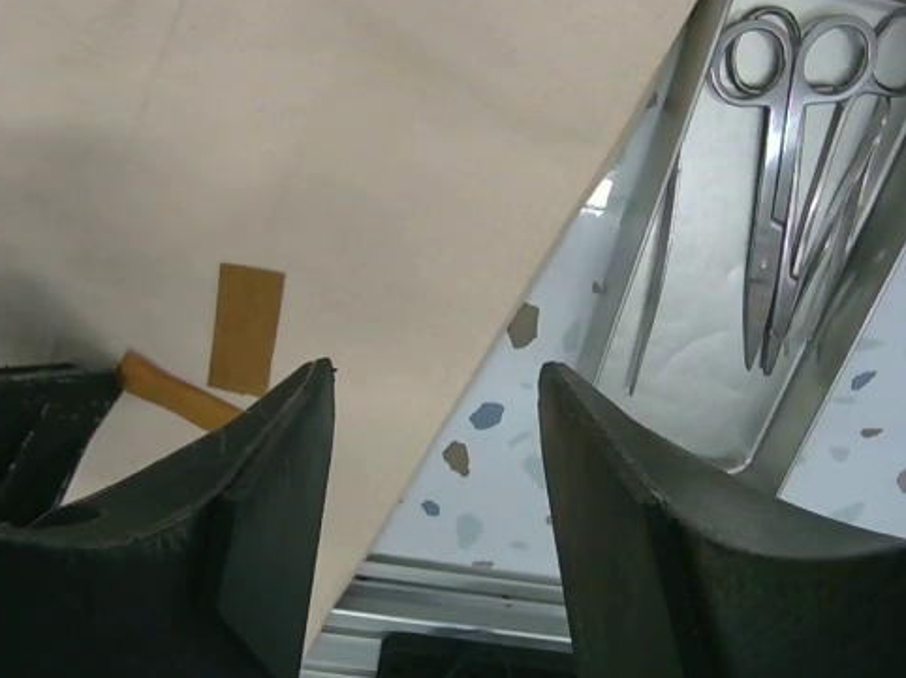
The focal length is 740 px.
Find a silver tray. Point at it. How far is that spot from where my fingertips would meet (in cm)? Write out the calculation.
Where the fingertips would meet: pixel (434, 378), depth ≈ 14.9 cm
Silver tray: pixel (747, 419), depth ≈ 31.2 cm
Forward = object depth - fingertip depth = 31.2 - 14.9 = 16.3 cm
Right of the fingertips ≈ 13.1 cm
Down from the fingertips ≈ 3.7 cm
Total distance = √(forward² + right² + down²) = √(16.3² + 13.1² + 3.7²) = 21.2 cm
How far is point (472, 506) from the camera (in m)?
0.338
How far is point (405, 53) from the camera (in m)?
0.250
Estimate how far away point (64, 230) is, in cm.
28.2
